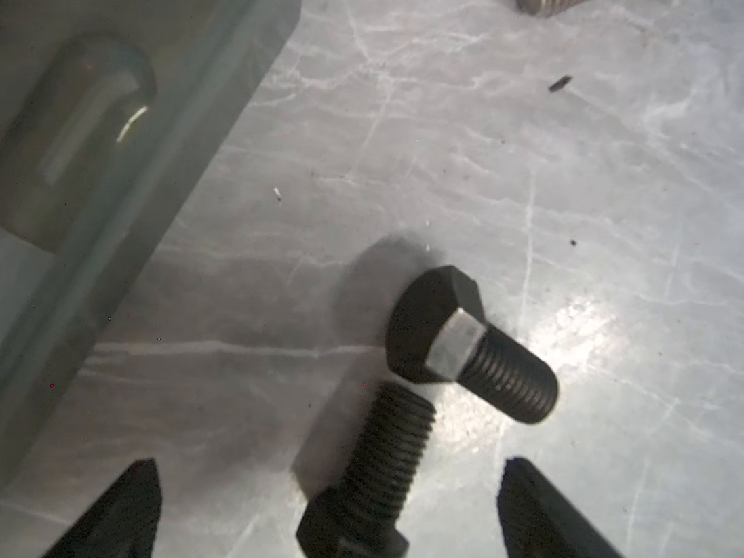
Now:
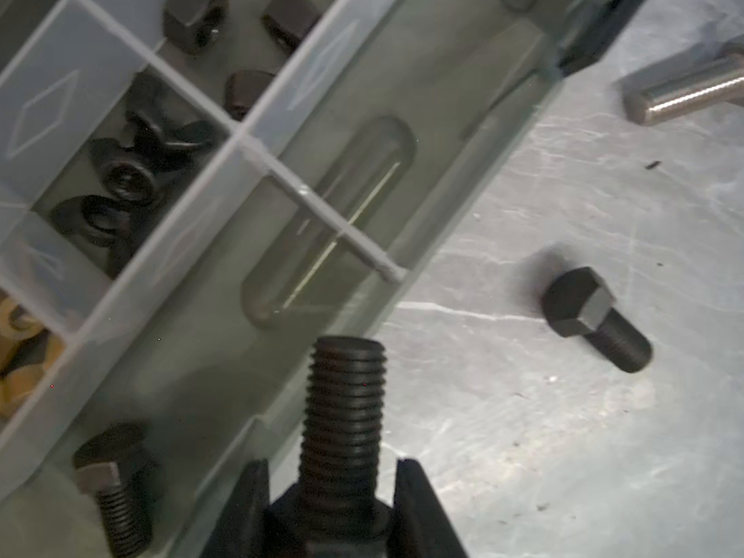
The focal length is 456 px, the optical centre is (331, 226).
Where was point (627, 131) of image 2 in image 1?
[518, 30]
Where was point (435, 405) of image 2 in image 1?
[233, 496]
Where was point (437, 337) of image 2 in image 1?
[228, 394]
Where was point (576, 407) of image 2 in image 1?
[452, 472]
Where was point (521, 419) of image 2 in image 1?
hidden
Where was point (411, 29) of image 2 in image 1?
out of view
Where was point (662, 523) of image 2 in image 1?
out of view
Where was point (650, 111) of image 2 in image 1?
out of view
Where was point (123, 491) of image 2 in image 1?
out of view
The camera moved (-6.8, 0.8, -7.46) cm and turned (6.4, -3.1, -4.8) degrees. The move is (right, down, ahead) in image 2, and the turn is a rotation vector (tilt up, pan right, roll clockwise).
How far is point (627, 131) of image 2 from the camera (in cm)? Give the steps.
Match in image 1: (518, 30)
Lens distortion: small, but non-square pixels can throw off triangulation
Depth ≈ 19.3 cm
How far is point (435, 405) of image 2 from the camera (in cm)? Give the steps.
Match in image 1: (233, 496)
Lens distortion: small, but non-square pixels can throw off triangulation
Depth ≈ 18.7 cm
